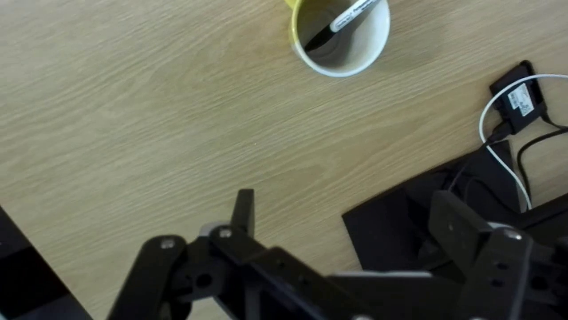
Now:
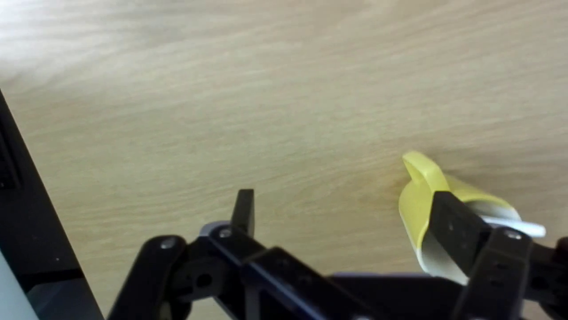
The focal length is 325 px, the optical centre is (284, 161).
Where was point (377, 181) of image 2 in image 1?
[273, 28]
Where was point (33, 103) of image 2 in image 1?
out of view
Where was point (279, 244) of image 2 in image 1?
[199, 124]
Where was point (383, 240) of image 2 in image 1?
[300, 92]
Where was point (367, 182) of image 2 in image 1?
[263, 31]
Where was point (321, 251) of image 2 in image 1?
[244, 121]
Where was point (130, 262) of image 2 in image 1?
[52, 184]
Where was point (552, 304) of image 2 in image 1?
on the gripper
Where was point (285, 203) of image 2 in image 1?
[191, 75]
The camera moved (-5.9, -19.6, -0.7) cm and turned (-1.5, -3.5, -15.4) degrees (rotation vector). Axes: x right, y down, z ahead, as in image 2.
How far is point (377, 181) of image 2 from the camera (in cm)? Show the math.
In image 1: (273, 28)
Lens distortion: small
With the camera's turn undone = (273, 28) rotated by (1.5, 3.5, 15.4) degrees = (330, 22)
Disparity in y = 22 - 181 = -159 px
Pixels from centre = 22 - 161 = -139 px
Depth = (focal length · move down - pixels from centre · move ahead) / disparity = (325 · (-19.6) - (-139) · (-0.7)) / (-159) = (-6370 - 97.3) / (-159) = -6467.3 / (-159) = 40.7 cm
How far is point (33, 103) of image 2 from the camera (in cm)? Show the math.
In image 1: out of view, so can't triangulate
Depth by eye ≈ 37.3 cm
